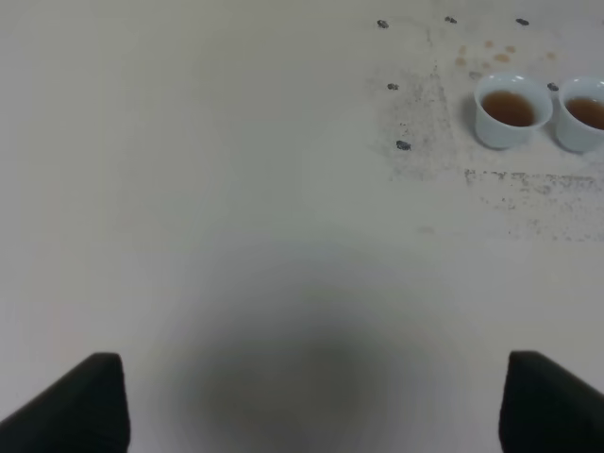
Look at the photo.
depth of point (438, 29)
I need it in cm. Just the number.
55.3
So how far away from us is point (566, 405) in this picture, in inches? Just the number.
3.7
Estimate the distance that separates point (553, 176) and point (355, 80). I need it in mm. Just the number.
184
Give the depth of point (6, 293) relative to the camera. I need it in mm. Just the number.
364
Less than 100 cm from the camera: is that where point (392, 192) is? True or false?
true
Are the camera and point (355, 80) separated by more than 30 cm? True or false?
true
